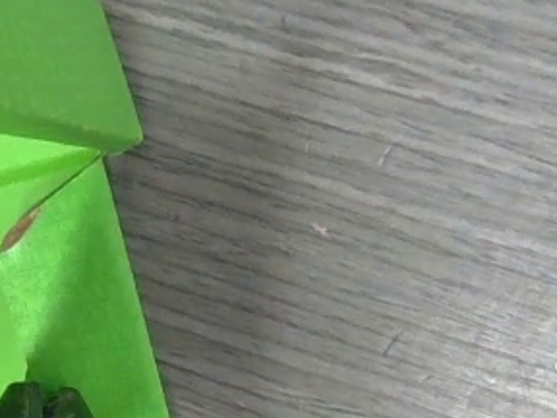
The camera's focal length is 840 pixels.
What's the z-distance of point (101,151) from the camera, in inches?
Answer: 5.0 inches or so.
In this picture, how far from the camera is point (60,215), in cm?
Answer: I'd say 13.9 centimeters.
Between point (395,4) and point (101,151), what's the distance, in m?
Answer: I get 0.047 meters.
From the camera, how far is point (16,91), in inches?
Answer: Somewhere near 3.7 inches.
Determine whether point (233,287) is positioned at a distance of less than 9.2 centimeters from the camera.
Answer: No
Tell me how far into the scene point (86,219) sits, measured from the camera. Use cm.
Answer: Point (86,219) sits about 13.9 centimeters away.
